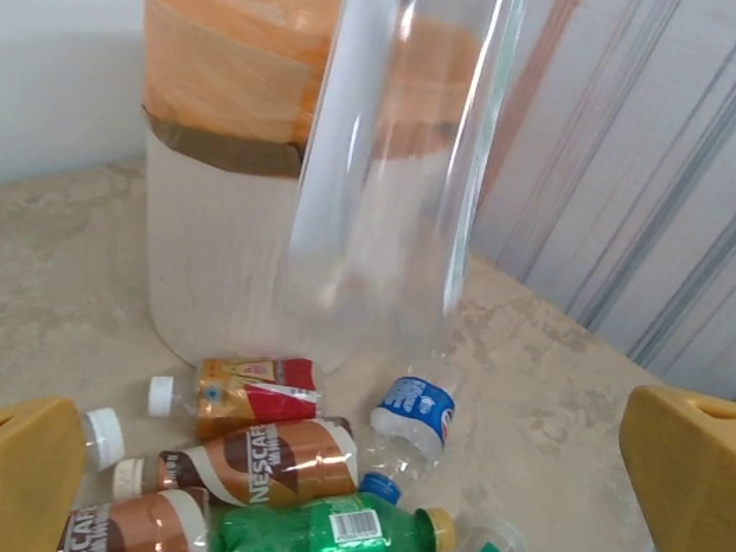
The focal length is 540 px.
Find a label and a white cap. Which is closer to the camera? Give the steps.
Label: pixel (413, 398), depth ≈ 45.7 cm
White cap: pixel (160, 394), depth ≈ 40.4 cm
Depths: 40.4 < 45.7
Closer: white cap
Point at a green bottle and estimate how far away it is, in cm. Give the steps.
Location: (352, 523)
Endpoints: (220, 523), (452, 523)
Size in pixels = 452 - 220 = 232 px
Actual size ≈ 15.9 cm
Depth = focal length × actual size / size in pixels = 540 × 15.9 / 232 = 37.0 cm
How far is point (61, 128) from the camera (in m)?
0.66
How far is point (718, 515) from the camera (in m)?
0.07
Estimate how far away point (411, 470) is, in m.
0.43
